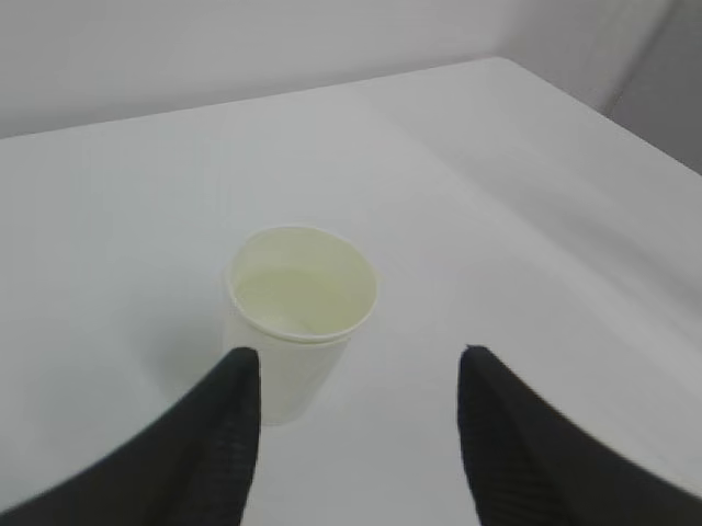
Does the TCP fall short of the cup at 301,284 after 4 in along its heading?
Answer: Yep
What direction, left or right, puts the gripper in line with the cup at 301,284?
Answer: Left
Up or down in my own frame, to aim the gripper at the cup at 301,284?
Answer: Down
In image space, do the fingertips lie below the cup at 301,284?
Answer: Yep
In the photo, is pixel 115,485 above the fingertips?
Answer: Nope
